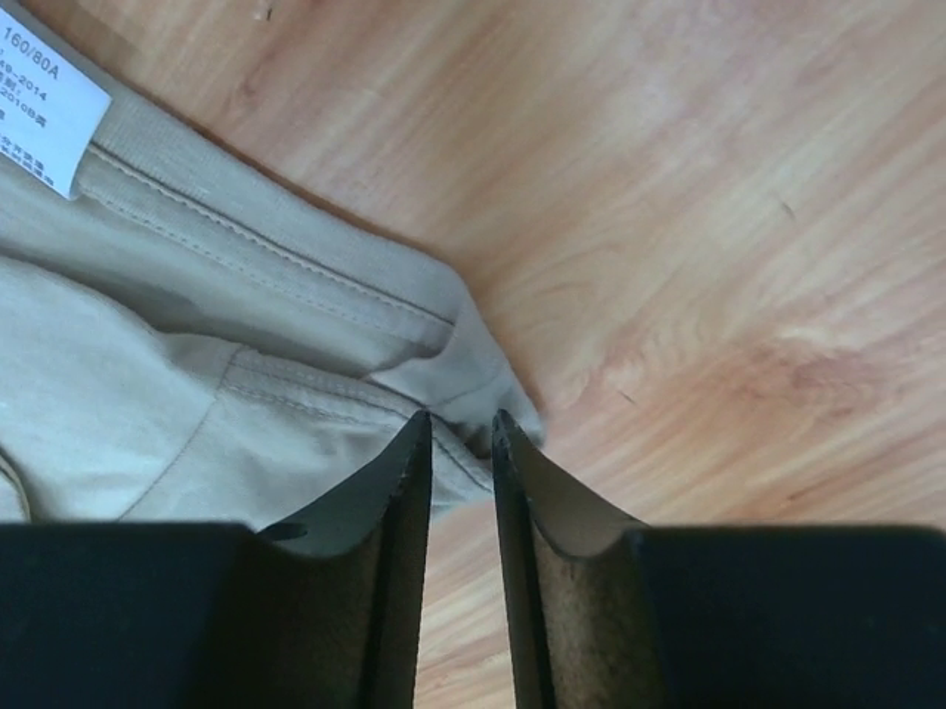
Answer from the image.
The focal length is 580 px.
**From fingertips to the cloth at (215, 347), what's the distance, in mm? Tell me briefly.**
roughly 67 mm

**In order to align with the small white label, should the arm translate left or right? Tell me briefly.**
Left.

**How far in front of the end effector tip, along its axis, is the small white label, in mm? Tell me briefly.**
The small white label: 25 mm.

